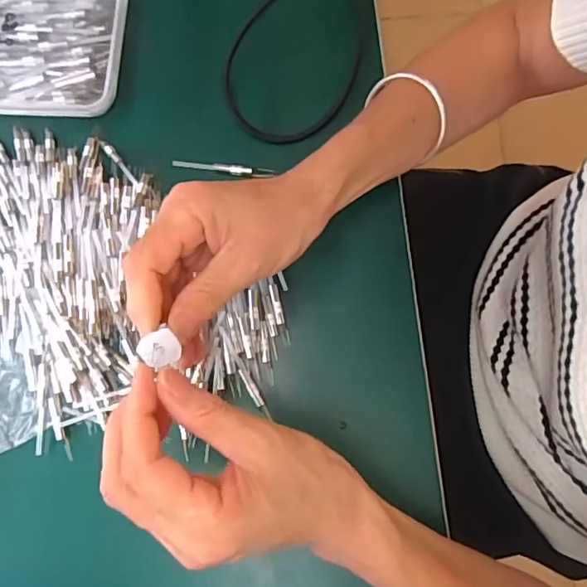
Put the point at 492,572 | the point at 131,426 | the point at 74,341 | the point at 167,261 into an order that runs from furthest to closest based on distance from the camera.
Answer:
the point at 74,341, the point at 492,572, the point at 167,261, the point at 131,426

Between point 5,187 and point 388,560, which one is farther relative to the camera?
point 5,187

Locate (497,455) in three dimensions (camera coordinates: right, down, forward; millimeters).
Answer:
(182, 145, 462)

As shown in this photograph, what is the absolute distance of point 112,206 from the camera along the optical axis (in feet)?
1.187

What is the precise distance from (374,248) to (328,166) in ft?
0.286

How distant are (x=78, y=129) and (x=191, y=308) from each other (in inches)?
8.87

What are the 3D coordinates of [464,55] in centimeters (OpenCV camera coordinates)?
(11.5, -16.0, 34.9)

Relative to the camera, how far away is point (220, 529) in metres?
0.209

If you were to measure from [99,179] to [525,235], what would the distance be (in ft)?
1.173

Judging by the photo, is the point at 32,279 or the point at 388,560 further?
the point at 32,279

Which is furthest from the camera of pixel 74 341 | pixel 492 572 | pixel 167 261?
pixel 74 341

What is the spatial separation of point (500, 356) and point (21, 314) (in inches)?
14.44

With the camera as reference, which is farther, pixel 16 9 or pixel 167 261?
pixel 16 9

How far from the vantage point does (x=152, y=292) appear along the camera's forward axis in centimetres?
24.9

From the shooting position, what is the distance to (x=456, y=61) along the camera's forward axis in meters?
0.347

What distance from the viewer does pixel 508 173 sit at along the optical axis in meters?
0.534

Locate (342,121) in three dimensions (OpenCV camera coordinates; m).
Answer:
(0.038, -0.132, 0.398)

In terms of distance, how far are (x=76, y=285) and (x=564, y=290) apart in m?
0.320

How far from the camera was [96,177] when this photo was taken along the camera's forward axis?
0.371 m

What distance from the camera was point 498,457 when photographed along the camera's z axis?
18.16 inches

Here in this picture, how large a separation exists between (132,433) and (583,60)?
1.118 ft

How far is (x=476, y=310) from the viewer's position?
45.9 centimetres

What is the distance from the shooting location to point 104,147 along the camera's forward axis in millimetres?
382
